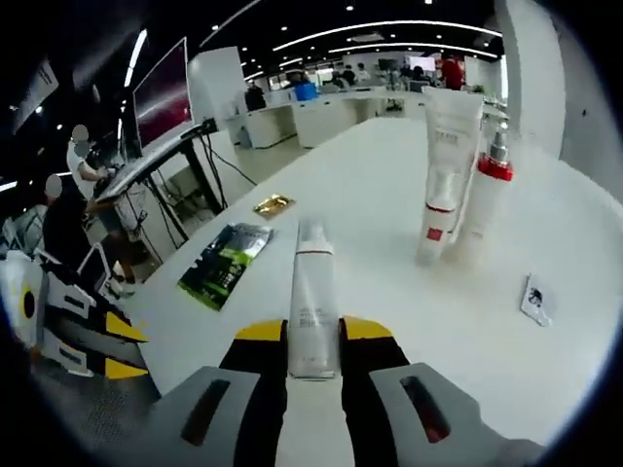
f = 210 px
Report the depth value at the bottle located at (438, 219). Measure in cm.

It's roughly 16.8cm from the lens.

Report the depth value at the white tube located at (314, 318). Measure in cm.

It's roughly 10.2cm from the lens.

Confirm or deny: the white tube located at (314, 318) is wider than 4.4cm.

no

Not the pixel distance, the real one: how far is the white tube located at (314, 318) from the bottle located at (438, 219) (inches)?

It comes to 5.7in.

